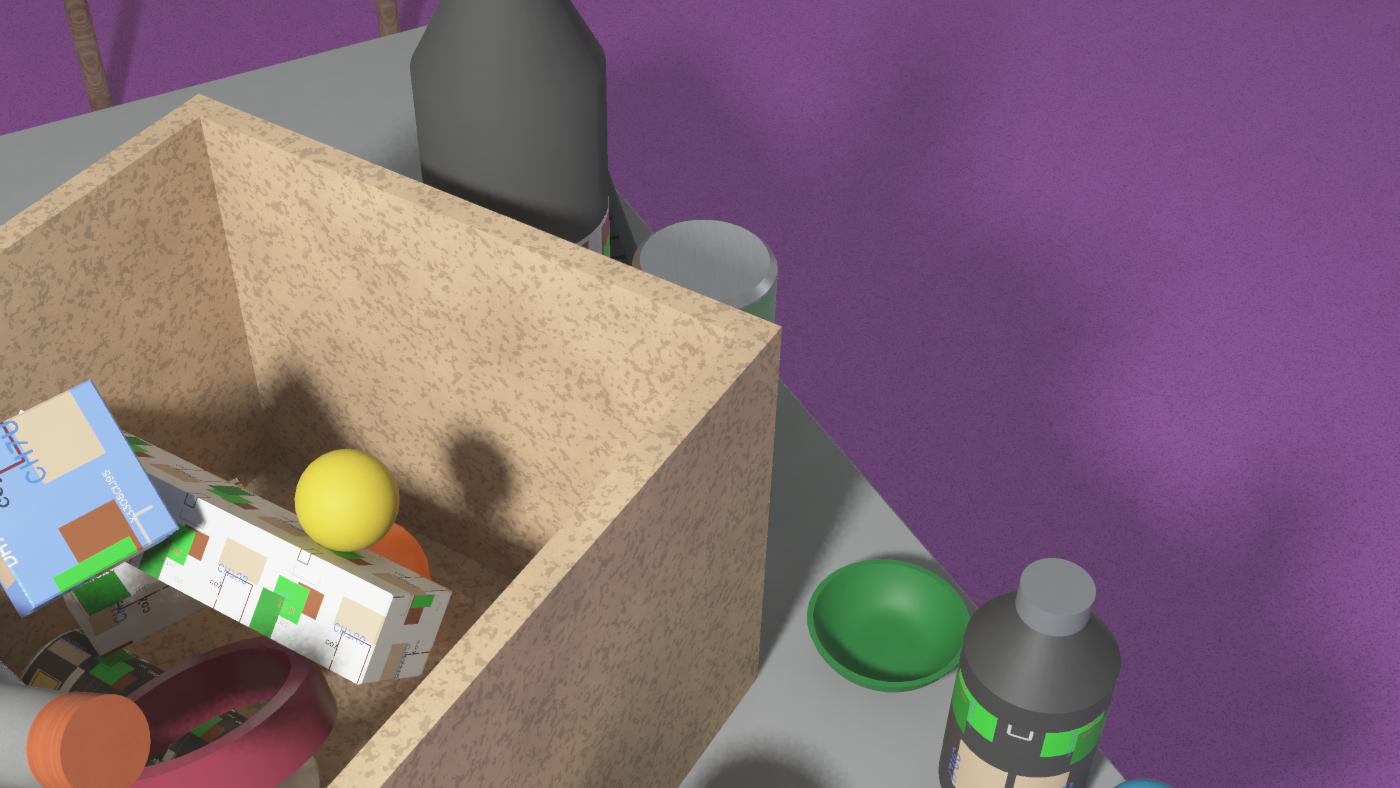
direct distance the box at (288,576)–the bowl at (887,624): 0.311 meters
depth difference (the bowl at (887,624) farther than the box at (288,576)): 0.185 meters
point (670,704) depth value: 0.713 meters
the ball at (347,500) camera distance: 0.645 meters
